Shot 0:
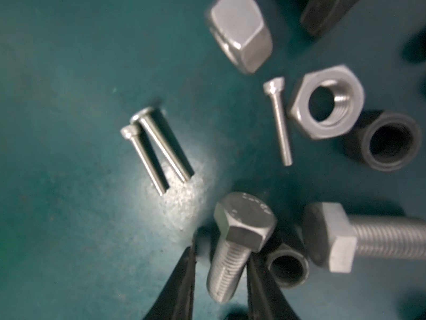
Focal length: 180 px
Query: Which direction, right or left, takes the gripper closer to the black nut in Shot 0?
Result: right
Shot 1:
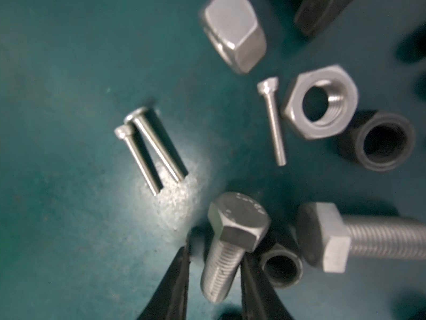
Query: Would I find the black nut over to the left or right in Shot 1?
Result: right
